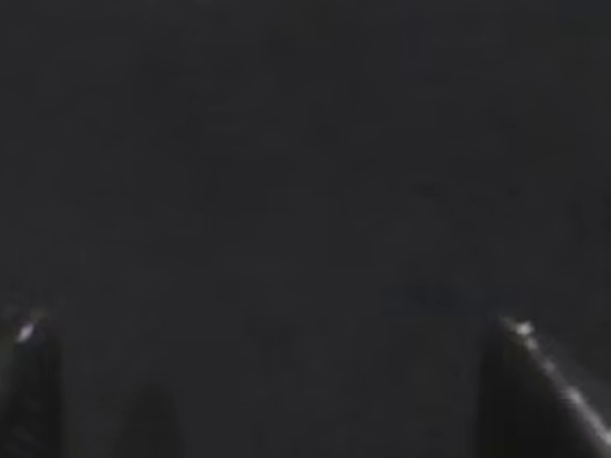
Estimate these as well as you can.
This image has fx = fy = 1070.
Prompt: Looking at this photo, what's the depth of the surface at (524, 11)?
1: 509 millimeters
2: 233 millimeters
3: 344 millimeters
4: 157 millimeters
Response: 3: 344 millimeters

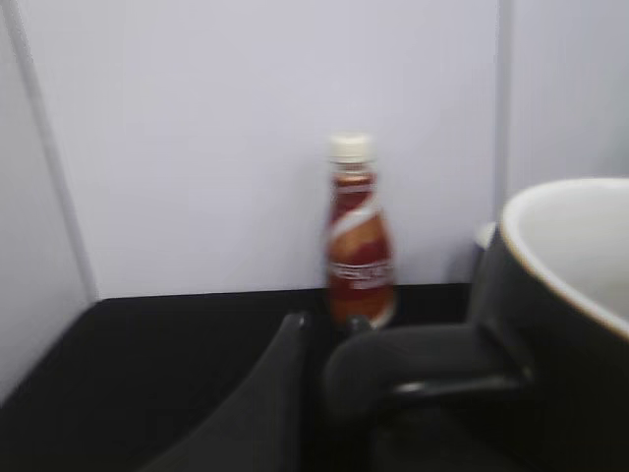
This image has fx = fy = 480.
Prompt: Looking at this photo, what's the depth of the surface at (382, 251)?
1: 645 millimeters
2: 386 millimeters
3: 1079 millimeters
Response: 2: 386 millimeters

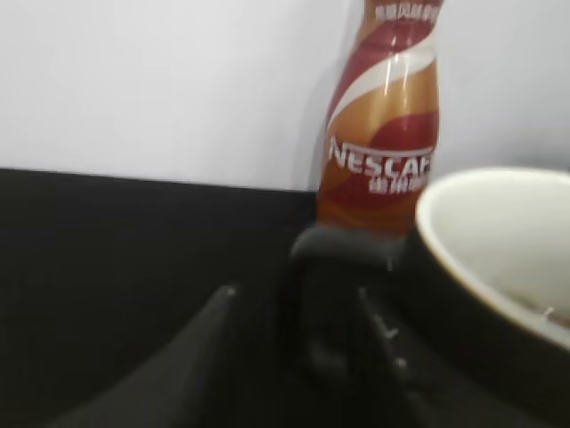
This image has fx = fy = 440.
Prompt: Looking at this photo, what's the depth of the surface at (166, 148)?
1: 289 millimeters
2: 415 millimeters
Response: 1: 289 millimeters

